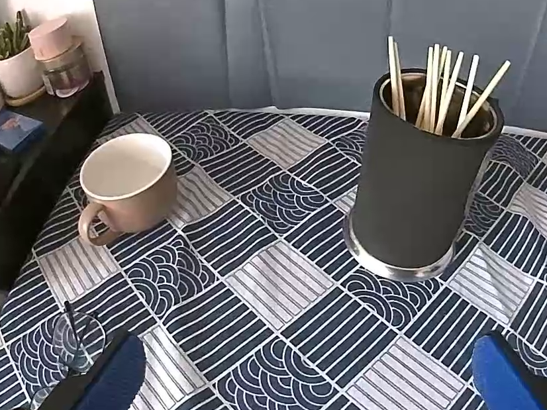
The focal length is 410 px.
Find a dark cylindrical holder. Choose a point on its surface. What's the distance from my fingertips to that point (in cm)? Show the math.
Where the fingertips would meet: pixel (306, 328), depth ≈ 13.1 cm
Dark cylindrical holder: pixel (416, 176), depth ≈ 29.9 cm
Forward = object depth - fingertip depth = 29.9 - 13.1 = 16.8 cm
Right of the fingertips ≈ 8.3 cm
Down from the fingertips ≈ -6.9 cm
Straight-line distance = √(forward² + right² + down²) = √(16.8² + 8.3² + (-6.9)²) = 20.0 cm
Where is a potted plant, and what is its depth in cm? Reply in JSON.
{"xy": [18, 71], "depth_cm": 42.4}
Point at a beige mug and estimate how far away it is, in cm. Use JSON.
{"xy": [129, 176], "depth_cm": 40.3}
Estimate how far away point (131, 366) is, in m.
0.097
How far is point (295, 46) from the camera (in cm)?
48.3
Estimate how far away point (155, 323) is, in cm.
33.6
